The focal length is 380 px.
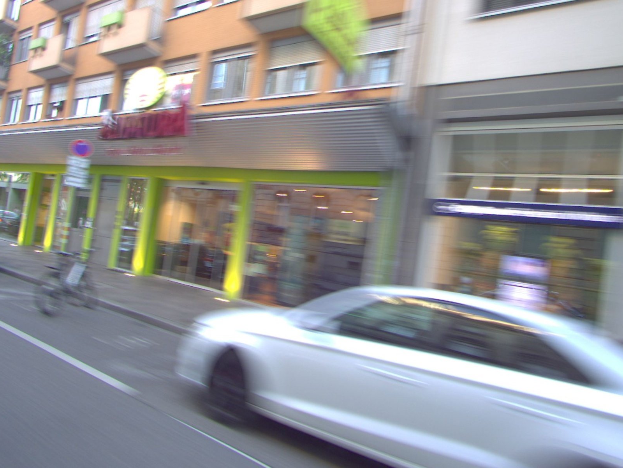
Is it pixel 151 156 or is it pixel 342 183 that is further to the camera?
pixel 151 156

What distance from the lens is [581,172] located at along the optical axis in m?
7.15

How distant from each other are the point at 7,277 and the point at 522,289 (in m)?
11.7

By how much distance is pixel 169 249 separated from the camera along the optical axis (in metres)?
12.6

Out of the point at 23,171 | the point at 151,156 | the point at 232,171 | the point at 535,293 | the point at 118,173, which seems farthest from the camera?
the point at 23,171

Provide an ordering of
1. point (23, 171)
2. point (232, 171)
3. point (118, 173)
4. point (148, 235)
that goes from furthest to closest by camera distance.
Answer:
1. point (23, 171)
2. point (118, 173)
3. point (148, 235)
4. point (232, 171)

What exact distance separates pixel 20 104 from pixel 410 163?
58.7 feet

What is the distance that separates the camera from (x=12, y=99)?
17795mm

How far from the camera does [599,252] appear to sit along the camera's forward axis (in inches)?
546

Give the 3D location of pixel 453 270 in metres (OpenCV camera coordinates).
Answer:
(3.43, 0.83, 9.24)

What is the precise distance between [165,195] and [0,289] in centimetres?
649

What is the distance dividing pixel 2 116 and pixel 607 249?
1017 inches

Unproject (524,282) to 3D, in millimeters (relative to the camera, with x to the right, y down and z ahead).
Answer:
(4061, 893, 7315)

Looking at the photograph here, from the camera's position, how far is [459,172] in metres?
7.95

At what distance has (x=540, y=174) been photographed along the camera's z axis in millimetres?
7152

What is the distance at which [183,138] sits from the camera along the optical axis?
8649mm

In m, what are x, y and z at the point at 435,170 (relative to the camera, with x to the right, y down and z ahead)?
(2.40, -1.18, 7.47)

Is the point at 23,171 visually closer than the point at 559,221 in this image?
No

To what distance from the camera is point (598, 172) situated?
701 centimetres

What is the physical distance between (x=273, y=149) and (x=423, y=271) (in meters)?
3.96

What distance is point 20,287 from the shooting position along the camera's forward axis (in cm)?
842

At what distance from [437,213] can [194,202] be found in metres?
10.3

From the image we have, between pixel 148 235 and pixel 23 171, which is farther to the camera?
pixel 23 171
